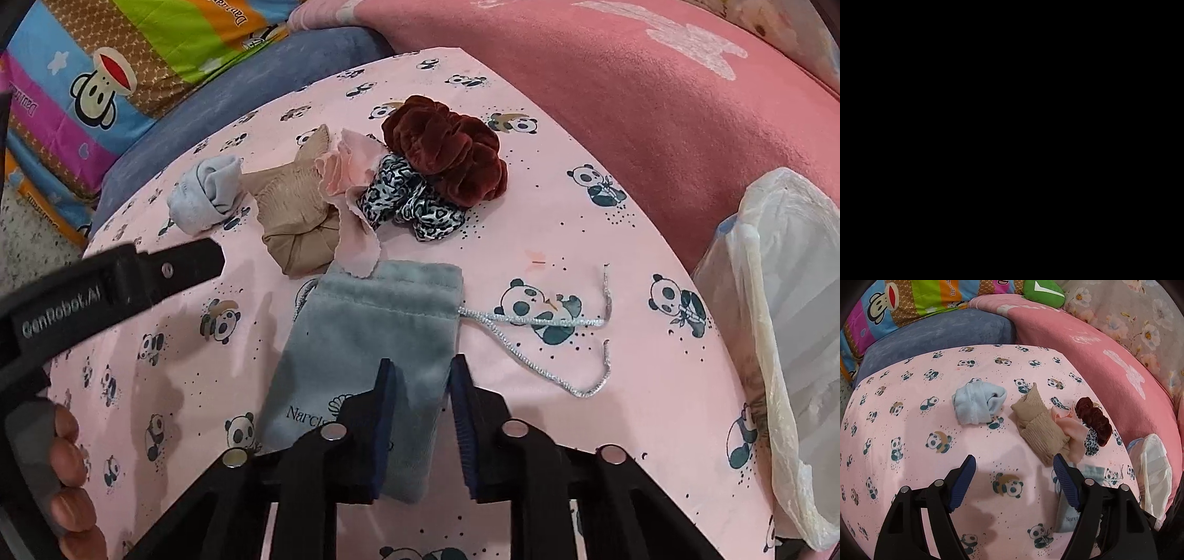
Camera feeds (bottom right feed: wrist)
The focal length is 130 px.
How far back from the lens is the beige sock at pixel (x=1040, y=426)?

15.9cm, roughly.

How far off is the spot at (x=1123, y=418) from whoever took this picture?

Roughly 30.8cm from the viewpoint.

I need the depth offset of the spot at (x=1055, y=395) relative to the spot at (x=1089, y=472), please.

Approximately 7.9cm.

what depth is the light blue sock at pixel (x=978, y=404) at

The light blue sock at pixel (x=978, y=404) sits about 14.5cm away.

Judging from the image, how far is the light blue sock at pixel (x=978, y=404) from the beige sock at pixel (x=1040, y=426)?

About 7.8cm.

